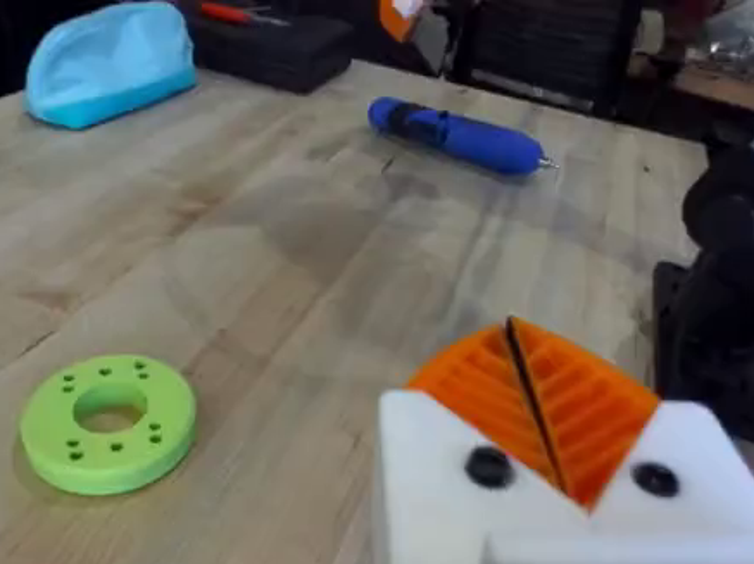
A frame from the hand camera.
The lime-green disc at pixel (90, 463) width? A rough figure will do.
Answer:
about 9 cm
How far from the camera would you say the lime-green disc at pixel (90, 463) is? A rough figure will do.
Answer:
about 31 cm
